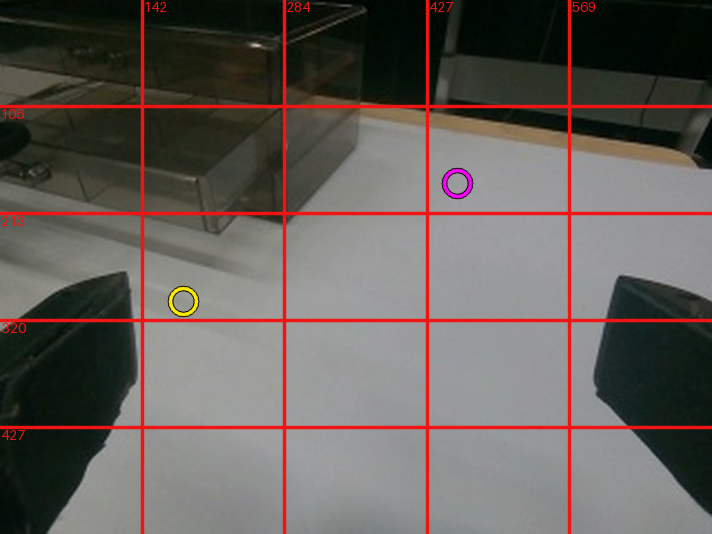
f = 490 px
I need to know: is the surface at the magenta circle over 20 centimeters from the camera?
Yep.

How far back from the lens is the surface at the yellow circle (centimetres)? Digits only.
23.1

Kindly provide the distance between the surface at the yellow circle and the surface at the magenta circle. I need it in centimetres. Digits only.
20.7

